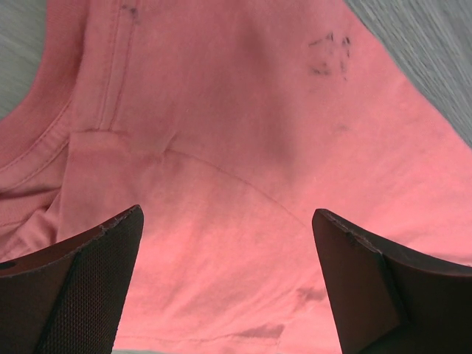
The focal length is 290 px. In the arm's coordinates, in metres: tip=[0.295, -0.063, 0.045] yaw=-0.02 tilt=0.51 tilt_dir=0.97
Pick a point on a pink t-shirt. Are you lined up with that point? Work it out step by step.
Pink t-shirt: pixel (231, 117)
Where the gripper would land: (215, 186)
Error right in the picture ≈ 0.010 m
Error up in the picture ≈ 0.042 m
Picture right, in the arm's axes = (cos(yaw), sin(yaw)) = (cos(-0.02), sin(-0.02)) = (1.000, -0.020)
Picture up, in the arm's axes = (-sin(yaw), cos(yaw)) = (0.020, 1.000)
Move = error right × picture right + error up × picture up = 0.010 × (1.000, -0.020) + 0.042 × (0.020, 1.000) = (0.011, 0.042) m
Target = tip + move = (0.295, -0.063) + (0.011, 0.042) = (0.306, -0.021) m
Distance to move = √(0.011² + 0.042²) = 0.043 m
Lined up (within 0.02 m)? 0.043 ≥ 0.02, so no
